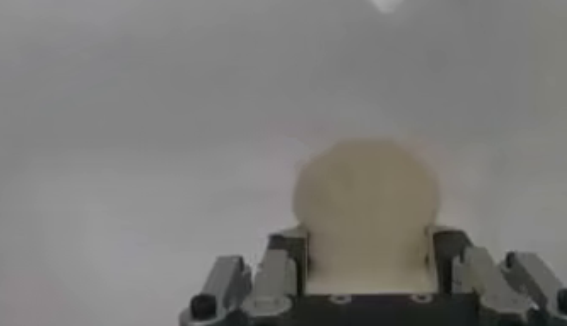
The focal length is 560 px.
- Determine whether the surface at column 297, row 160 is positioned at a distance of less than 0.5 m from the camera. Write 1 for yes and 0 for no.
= 1
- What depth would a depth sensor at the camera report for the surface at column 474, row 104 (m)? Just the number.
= 0.355
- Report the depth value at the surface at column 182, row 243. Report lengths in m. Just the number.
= 0.334
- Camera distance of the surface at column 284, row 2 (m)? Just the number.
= 0.326
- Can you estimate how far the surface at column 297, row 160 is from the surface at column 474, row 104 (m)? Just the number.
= 0.123
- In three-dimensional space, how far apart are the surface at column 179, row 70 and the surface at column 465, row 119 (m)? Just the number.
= 0.183
